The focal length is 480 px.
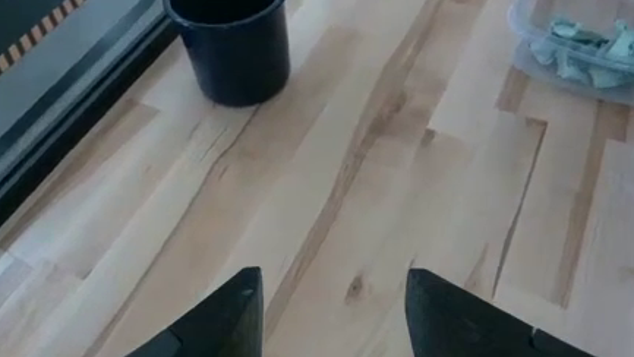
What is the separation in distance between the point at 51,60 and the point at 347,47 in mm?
1831

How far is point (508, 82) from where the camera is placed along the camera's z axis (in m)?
0.425

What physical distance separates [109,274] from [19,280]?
0.069 metres

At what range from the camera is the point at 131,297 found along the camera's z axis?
12.72 inches

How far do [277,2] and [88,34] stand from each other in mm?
1903

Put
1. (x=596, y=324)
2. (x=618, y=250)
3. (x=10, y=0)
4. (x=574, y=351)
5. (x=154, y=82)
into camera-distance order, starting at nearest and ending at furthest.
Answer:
(x=574, y=351), (x=596, y=324), (x=618, y=250), (x=154, y=82), (x=10, y=0)

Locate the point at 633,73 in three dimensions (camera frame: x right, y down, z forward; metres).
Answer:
(0.260, -0.086, 0.408)

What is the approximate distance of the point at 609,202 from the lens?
349mm

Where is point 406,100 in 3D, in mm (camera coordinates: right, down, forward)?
(76, -67, 420)

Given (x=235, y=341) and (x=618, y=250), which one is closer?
(x=235, y=341)

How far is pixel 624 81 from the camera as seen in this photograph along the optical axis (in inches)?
16.15

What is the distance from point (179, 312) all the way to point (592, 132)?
34.5 cm

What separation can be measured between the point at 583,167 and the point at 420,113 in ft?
0.426

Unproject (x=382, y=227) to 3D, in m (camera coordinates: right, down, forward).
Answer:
(0.047, 0.036, 0.346)

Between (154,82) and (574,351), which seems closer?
(574,351)

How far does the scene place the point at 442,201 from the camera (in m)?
0.357

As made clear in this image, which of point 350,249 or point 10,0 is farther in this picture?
point 10,0

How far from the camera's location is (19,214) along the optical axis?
37.0 cm

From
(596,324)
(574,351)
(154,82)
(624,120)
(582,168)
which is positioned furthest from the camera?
(154,82)

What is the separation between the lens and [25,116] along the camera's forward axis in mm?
1714

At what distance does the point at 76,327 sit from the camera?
0.312m

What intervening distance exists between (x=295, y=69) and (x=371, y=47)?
7.6 cm

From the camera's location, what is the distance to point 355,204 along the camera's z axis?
36.0 centimetres
